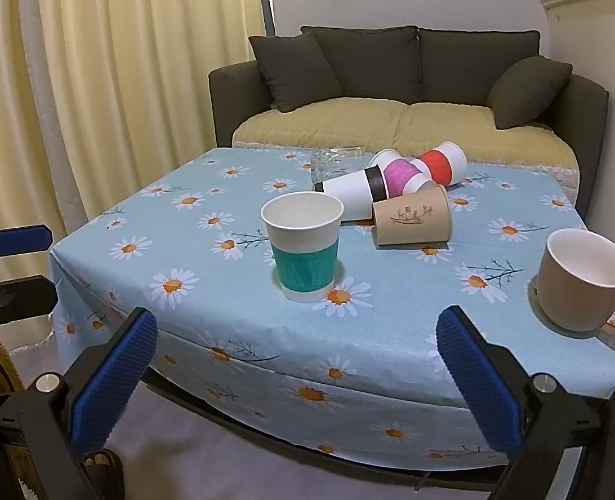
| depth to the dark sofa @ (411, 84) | 1.322 meters. |
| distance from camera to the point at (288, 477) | 0.550 meters. |
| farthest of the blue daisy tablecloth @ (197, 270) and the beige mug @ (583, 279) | The blue daisy tablecloth. |
